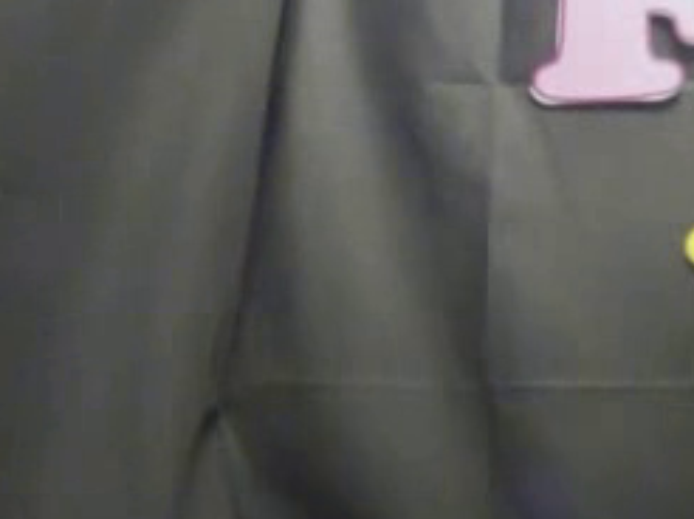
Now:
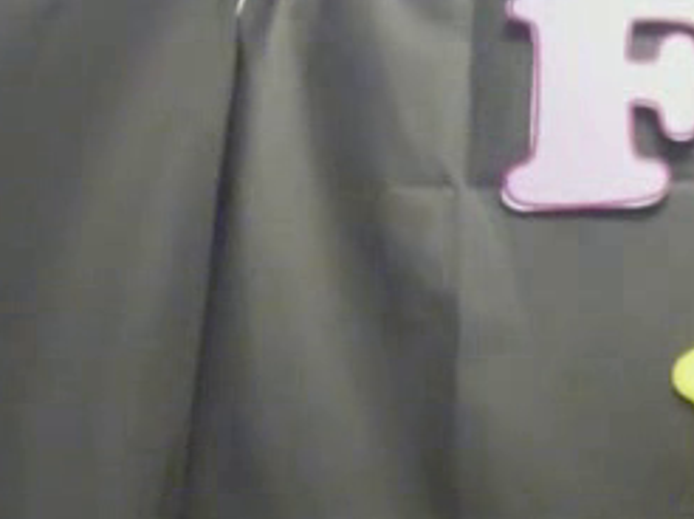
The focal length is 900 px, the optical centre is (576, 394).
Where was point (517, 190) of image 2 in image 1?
[545, 86]
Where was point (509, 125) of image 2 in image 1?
[537, 31]
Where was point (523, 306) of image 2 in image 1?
[550, 187]
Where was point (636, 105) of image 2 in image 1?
[653, 14]
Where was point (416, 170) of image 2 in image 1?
[451, 70]
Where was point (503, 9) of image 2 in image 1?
out of view
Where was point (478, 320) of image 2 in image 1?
[507, 199]
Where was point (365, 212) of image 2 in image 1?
[404, 108]
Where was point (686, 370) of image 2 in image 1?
out of view
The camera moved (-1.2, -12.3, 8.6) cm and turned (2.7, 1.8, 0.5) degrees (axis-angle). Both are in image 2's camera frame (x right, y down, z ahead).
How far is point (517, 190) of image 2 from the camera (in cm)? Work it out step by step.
Match in image 1: (545, 86)
Lens distortion: too large to triangulate
Estimated depth ~ 101.8 cm
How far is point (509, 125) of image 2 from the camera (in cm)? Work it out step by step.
Match in image 1: (537, 31)
Lens distortion: too large to triangulate
Estimated depth ~ 104.4 cm
